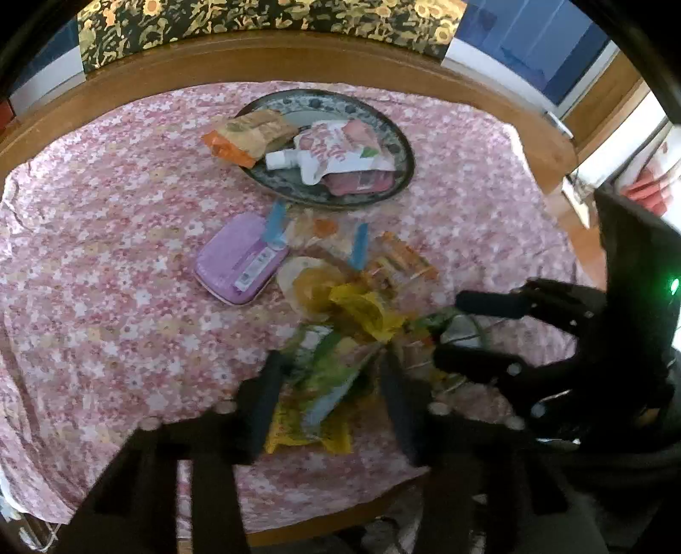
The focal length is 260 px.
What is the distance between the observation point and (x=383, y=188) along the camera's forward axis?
0.203m

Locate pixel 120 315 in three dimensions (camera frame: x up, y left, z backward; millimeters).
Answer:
(-17, 141, -133)

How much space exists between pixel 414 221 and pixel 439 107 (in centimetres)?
22.6

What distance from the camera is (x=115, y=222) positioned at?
153 mm

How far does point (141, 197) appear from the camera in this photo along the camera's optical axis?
0.166 meters

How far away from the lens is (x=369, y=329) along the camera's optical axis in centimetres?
13.9

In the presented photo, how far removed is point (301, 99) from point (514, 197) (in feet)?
0.974

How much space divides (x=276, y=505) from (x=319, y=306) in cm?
11.9

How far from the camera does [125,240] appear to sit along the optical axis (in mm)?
150

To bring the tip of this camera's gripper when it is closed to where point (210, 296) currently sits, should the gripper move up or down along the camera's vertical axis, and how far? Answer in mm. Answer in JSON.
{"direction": "up", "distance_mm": 31}

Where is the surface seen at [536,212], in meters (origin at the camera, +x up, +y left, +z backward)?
(0.111, -0.294, -0.270)

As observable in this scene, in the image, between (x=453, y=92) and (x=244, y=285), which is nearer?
(x=244, y=285)

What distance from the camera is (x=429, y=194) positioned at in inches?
8.88

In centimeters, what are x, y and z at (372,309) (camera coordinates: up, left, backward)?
(-1.0, -2.4, -14.2)

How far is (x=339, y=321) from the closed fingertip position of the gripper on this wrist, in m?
0.023

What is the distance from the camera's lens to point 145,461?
49mm

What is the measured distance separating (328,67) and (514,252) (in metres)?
0.296

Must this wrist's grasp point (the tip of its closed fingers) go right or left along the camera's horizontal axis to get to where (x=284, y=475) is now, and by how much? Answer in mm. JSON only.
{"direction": "left", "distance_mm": 22}

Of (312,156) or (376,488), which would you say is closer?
(376,488)

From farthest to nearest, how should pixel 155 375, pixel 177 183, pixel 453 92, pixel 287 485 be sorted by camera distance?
1. pixel 453 92
2. pixel 177 183
3. pixel 155 375
4. pixel 287 485

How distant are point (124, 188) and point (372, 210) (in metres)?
0.222

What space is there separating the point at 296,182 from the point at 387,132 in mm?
129

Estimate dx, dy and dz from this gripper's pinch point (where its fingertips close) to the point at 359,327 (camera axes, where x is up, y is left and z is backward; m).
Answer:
(0.015, -0.017, -0.009)

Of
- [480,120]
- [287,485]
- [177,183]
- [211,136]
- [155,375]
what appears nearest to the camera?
[287,485]

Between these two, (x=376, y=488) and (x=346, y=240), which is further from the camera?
(x=346, y=240)

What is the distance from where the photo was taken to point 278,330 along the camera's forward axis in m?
0.155

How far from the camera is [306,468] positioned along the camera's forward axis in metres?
0.111
